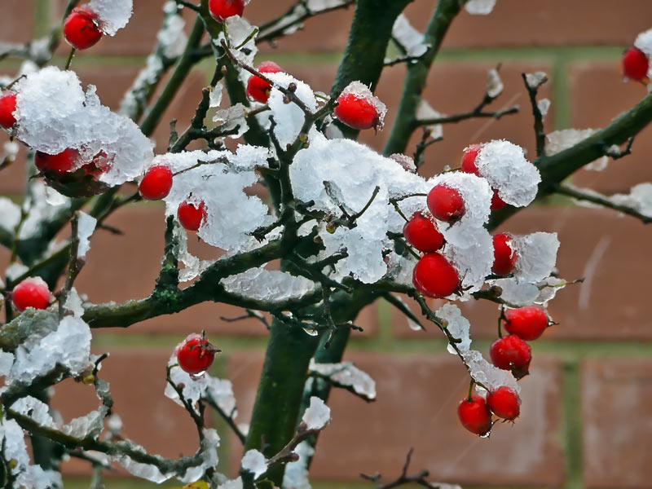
<question>The cluster of red berries seen at (509, 361), length end to end? I need it in m.</question>
<answer>approximately 0.043 m</answer>
<question>Please work out how wide the snow-covered berry seen at (359, 107) is. I need it in m.</question>
<answer>approximately 0.012 m</answer>
<question>Tell me the width of the shiny red fruit seen at (435, 276) in the real world. I need it in m.</question>
<answer>approximately 0.012 m</answer>
